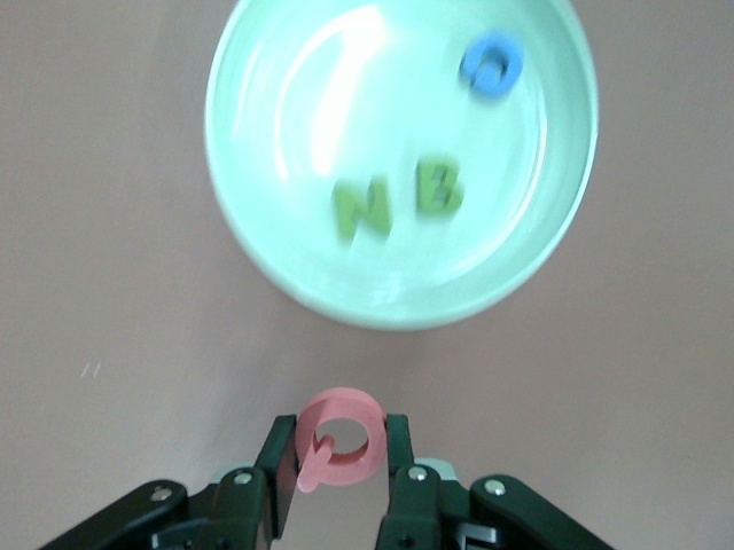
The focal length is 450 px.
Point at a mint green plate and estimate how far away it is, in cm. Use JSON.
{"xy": [329, 92], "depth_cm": 23.6}
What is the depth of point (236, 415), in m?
0.268
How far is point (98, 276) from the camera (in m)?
0.245
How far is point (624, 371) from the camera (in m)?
0.285
